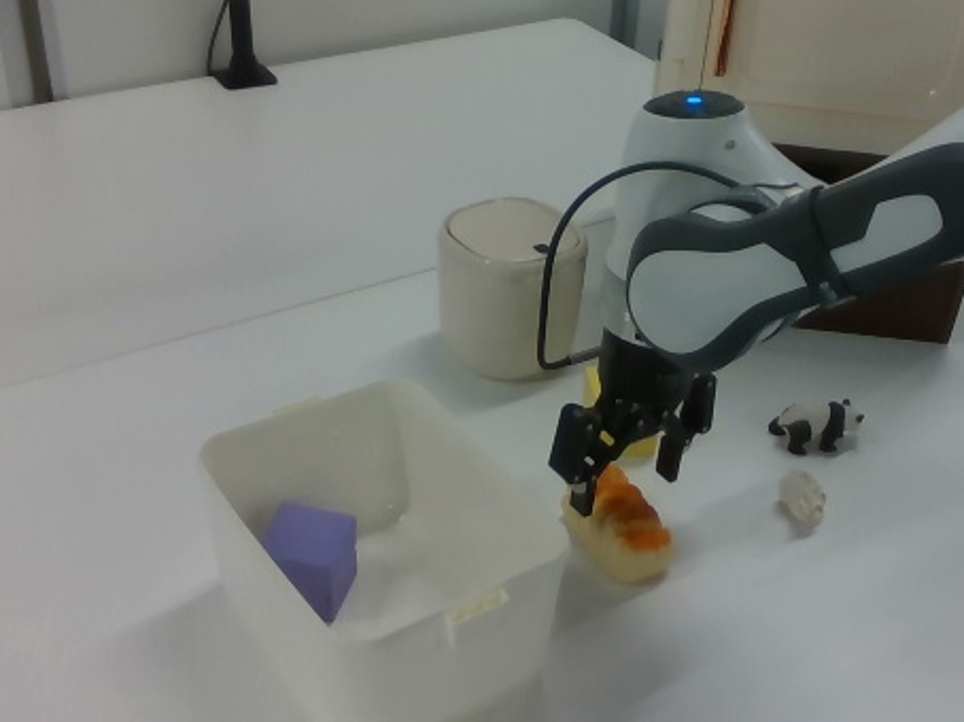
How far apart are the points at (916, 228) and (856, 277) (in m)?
0.05
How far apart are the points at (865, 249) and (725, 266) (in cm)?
8.8
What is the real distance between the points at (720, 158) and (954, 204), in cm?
21.3
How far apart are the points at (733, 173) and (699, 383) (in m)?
0.23
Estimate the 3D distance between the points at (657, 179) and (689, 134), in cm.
3.8
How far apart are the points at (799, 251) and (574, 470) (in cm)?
32.5
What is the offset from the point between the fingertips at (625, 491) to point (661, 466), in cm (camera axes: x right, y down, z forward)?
3.1, -1.8, 2.5
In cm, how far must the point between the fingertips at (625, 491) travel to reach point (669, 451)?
5.0
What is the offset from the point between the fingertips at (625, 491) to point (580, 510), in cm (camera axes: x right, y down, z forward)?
-3.6, 1.1, -3.7
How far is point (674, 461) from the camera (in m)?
1.07
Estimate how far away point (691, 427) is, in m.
1.07
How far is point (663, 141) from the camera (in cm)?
85.9
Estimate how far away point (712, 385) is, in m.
1.04
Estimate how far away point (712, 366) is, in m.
0.80
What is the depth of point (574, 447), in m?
0.98
